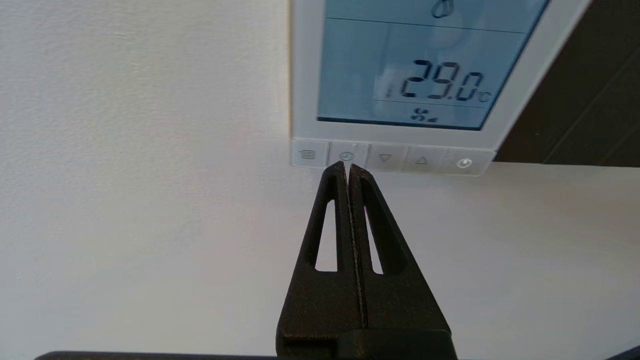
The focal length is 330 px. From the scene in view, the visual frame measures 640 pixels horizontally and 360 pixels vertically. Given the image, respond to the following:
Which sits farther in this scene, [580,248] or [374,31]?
[580,248]

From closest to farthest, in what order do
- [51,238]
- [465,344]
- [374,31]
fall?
[374,31], [51,238], [465,344]

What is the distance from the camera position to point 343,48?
0.331 feet

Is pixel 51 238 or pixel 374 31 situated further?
pixel 51 238

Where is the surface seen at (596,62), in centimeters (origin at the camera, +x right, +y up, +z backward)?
(9.3, 4.2, -10.9)

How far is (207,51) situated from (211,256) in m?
0.133

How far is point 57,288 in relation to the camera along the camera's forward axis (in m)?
0.217

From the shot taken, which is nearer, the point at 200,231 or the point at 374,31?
the point at 374,31

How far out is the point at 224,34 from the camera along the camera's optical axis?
0.112m

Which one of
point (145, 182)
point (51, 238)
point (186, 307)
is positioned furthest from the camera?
point (186, 307)

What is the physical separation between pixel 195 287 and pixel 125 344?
126 millimetres

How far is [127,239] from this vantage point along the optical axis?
18.8cm

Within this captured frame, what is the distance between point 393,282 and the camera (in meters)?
0.084

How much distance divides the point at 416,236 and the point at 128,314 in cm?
22.3

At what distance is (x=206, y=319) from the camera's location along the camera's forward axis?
26.1 cm

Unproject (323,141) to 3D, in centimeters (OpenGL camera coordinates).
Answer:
(0.1, 1.7, -12.7)

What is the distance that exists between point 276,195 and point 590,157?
14.8cm

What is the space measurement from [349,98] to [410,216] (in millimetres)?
93

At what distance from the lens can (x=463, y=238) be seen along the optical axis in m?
0.199

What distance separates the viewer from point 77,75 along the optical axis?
0.121 m

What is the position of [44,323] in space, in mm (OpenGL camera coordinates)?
(-214, -107, -249)

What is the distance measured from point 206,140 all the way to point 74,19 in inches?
2.40

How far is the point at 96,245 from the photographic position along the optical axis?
0.625 ft
